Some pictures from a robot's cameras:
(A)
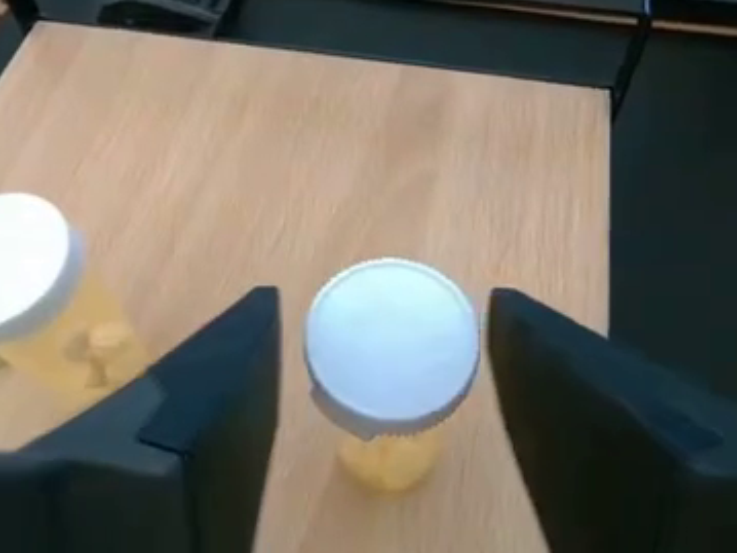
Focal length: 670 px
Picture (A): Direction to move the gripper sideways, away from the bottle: right.
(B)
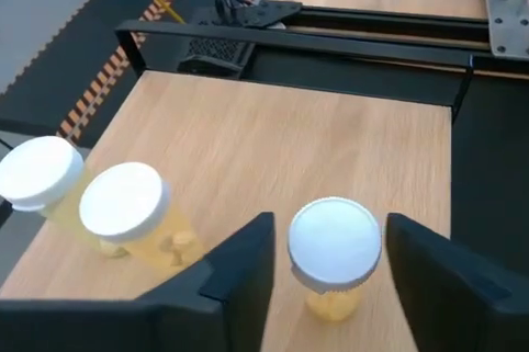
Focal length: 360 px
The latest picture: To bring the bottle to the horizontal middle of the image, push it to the right.
